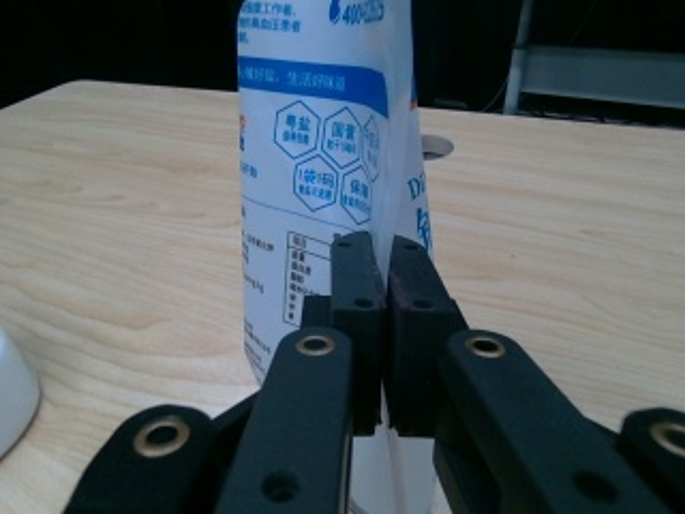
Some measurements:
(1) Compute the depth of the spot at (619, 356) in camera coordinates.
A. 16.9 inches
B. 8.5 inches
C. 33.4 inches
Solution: B.
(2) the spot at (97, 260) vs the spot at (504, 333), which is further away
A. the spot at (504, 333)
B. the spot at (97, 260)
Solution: B.
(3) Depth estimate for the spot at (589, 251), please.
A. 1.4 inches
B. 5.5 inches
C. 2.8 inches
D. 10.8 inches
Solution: D.
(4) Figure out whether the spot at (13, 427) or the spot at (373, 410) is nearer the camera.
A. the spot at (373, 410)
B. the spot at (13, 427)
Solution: A.
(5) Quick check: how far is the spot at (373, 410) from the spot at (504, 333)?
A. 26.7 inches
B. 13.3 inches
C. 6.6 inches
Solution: C.
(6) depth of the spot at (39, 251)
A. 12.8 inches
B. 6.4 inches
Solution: A.
